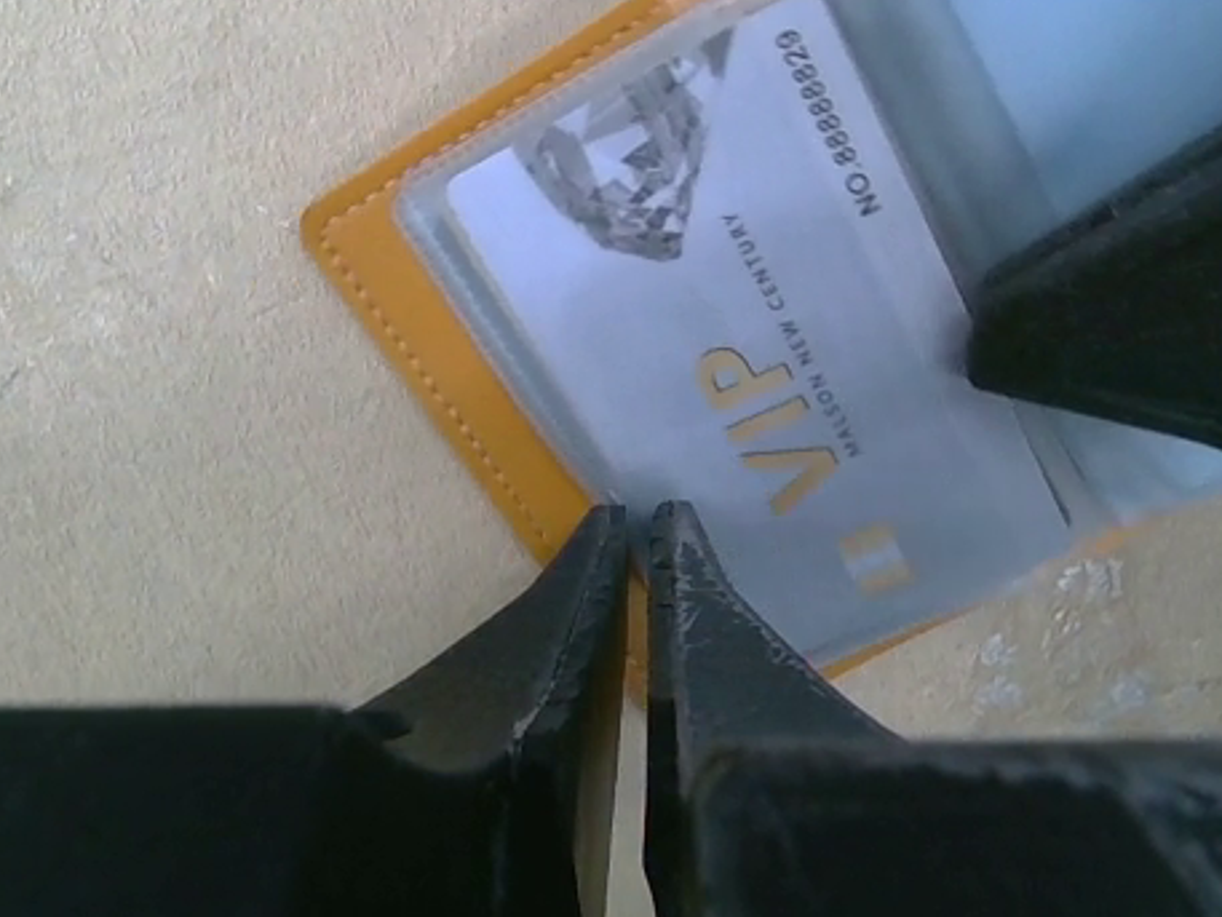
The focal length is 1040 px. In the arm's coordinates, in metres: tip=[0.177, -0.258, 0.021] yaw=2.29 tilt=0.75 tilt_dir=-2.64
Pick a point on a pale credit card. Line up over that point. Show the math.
Pale credit card: at (704, 244)
Spot straight below the gripper: (629, 510)
Offset right in the picture ≈ 0.009 m
Offset up in the picture ≈ 0.040 m
Picture right, in the arm's axes = (cos(yaw), sin(yaw)) = (cos(2.29), sin(2.29)) = (-0.659, 0.752)
Picture up, in the arm's axes = (-sin(yaw), cos(yaw)) = (-0.752, -0.659)
Move = offset right × picture right + offset up × picture up = 0.009 × (-0.659, 0.752) + 0.040 × (-0.752, -0.659) = (-0.036, -0.020) m
Target = tip + move = (0.177, -0.258) + (-0.036, -0.020) = (0.141, -0.278) m
Length of the move = √((-0.036)² + (-0.020)²) = 0.041 m
Lined up before moving (within 0.02 m)? 0.041 ≥ 0.02, so no
